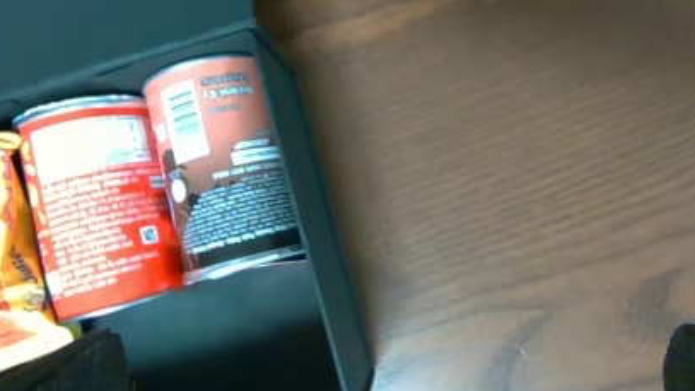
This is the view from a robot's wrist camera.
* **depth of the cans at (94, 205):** 26.8 cm.
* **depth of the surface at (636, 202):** 30.4 cm.
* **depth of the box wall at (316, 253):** 25.5 cm.
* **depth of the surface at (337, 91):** 32.7 cm.
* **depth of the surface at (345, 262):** 31.9 cm.
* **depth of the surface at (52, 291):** 26.9 cm.
